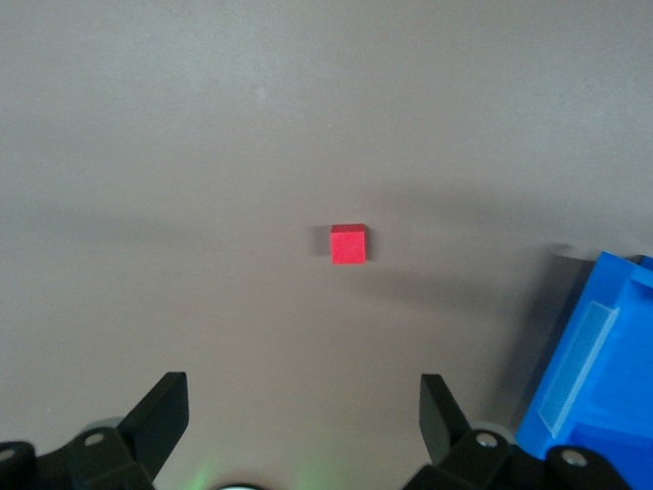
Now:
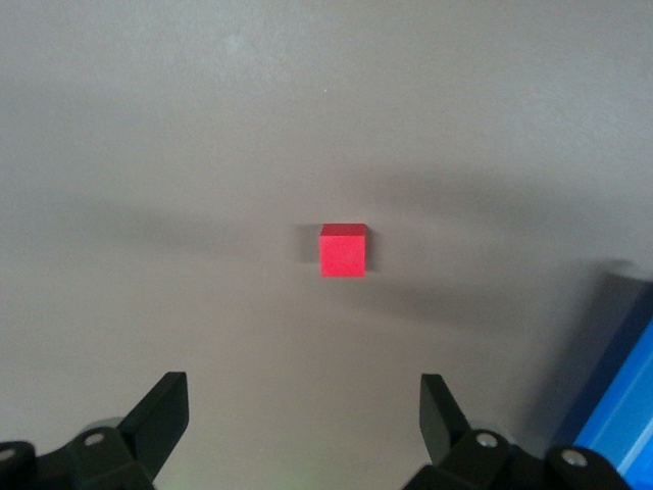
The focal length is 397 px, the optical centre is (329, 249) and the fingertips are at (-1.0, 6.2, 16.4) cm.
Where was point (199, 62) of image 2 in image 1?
[236, 107]
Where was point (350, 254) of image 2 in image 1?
[353, 247]
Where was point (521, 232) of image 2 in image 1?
[487, 226]
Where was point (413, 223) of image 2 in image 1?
[402, 222]
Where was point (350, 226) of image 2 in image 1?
[353, 225]
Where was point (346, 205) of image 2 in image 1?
[349, 210]
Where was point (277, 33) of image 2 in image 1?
[293, 85]
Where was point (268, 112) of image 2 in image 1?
[288, 142]
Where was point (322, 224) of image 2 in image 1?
[331, 225]
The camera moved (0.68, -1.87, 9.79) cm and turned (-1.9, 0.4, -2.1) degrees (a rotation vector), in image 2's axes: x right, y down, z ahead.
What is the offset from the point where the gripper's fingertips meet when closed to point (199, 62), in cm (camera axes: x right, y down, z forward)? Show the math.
Match in image 1: (236, 107)
Lens distortion: small
With the camera's turn undone = (236, 107) rotated by (1.9, -0.4, 2.1) degrees = (237, 88)
Disparity in x = 237 − 199 = 38 px
Pixels from centre = 237 − 329 = -92 px
Depth = (focal length × move right − pixels from centre × move ahead) / disparity = (397 × 0.68 − (-92) × 9.79) / 38 = (269.96 − (-900.68)) / 38 = 1170.64 / 38 = 30.8 cm
Right of the camera = (x − centre x) × depth / focal length = (199 − 329) × 30.8 / 397 = -10.1 cm
Down from the camera = (y − centre y) × depth / focal length = (62 − 249) × 30.8 / 397 = -14.5 cm
From the fingertips = (right, down, depth) − fingertips = (-10.1, -14.5, 30.8) − (-1.0, 6.2, 16.4) = (-9.1, -20.7, 14.4) cm
Between the fingers? no
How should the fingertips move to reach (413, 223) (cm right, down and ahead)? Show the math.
Match in image 1: (402, 222)
Lens distortion: small, but the parallax is too slight for a reliable depth
Depth by eye ≈ 32.9 cm
Right of the camera = (x − centre x) × depth / focal length = (413 − 329) × 32.9 / 397 = 7.0 cm
Down from the camera = (y − centre y) × depth / focal length = (223 − 249) × 32.9 / 397 = -2.2 cm
From the fingertips = (right, down, depth) − fingertips = (7.0, -2.2, 32.9) − (-1.0, 6.2, 16.4) = (8.0, -8.4, 16.5) cm
Between the fingers? no
